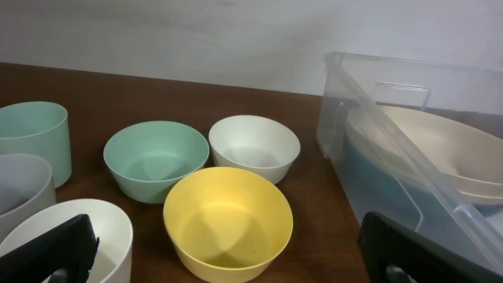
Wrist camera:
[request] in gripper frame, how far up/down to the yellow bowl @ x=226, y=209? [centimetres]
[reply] down: 14.2
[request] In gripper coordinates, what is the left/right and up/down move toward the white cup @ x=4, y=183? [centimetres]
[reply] left: 19.6 and down: 7.5
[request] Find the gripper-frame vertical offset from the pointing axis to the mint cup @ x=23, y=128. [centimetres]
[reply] down: 6.4
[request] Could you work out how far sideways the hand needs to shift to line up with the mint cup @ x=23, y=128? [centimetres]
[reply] left: 23.6
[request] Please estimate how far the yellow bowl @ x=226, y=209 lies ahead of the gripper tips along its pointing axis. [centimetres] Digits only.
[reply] 16.7
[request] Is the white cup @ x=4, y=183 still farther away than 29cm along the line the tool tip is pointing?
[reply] No
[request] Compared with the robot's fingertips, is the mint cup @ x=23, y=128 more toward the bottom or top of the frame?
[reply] Top
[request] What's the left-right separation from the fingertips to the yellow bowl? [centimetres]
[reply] left: 0.4
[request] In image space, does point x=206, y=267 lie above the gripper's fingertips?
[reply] No
